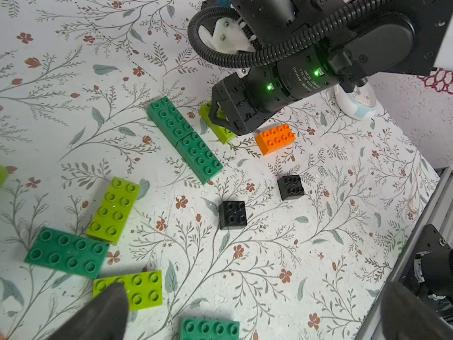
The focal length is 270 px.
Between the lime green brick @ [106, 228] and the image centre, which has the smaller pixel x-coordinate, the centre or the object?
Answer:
the object
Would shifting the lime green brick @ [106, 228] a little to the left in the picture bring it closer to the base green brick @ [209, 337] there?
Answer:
no
